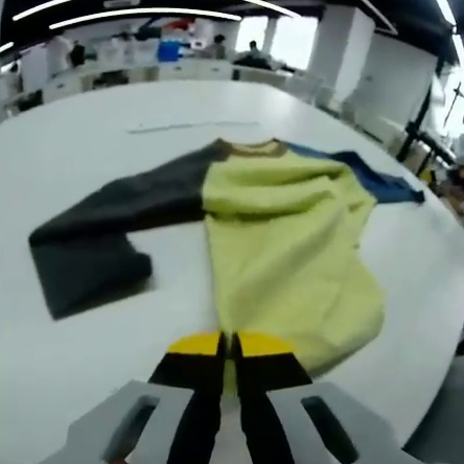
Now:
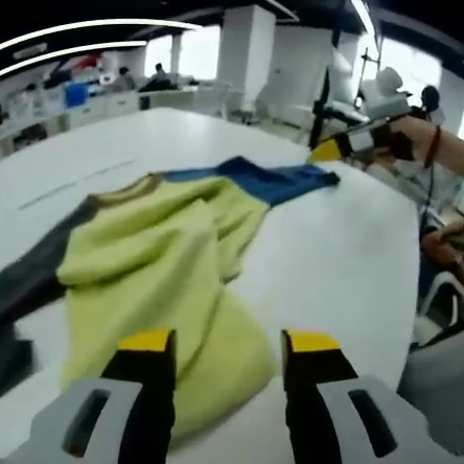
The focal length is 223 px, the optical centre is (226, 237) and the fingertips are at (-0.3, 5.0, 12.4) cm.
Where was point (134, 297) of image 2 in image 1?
[287, 237]
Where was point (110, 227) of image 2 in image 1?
[252, 172]
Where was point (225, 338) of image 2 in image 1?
[354, 289]
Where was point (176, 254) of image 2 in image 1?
[327, 211]
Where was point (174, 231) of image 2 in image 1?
[325, 192]
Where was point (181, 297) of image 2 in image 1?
[325, 248]
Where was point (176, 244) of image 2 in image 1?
[324, 204]
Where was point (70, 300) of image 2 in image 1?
[210, 225]
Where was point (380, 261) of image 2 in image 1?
[447, 276]
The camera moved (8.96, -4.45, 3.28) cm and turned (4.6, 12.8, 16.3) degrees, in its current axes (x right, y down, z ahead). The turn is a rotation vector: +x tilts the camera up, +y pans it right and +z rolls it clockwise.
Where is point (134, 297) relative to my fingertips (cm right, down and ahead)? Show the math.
In image 1: (287, 237)
Lens distortion: too large to triangulate
Depth by eye: about 17.3 cm
Right of the camera: about -7.8 cm
Down from the camera: about 5.1 cm
Offset = (right, down, depth) - fingertips = (-7.8, 5.1, 17.3) - (-0.3, 5.0, 12.4) = (-7.5, 0.1, 4.9) cm
Is that point where the fingertips would close? no
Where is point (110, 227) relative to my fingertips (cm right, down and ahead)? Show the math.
In image 1: (252, 172)
Lens distortion: too large to triangulate
Depth by eye: about 24.0 cm
Right of the camera: about -13.9 cm
Down from the camera: about -1.2 cm
Offset = (right, down, depth) - fingertips = (-13.9, -1.2, 24.0) - (-0.3, 5.0, 12.4) = (-13.6, -6.2, 11.6) cm
Is that point where the fingertips would close? no
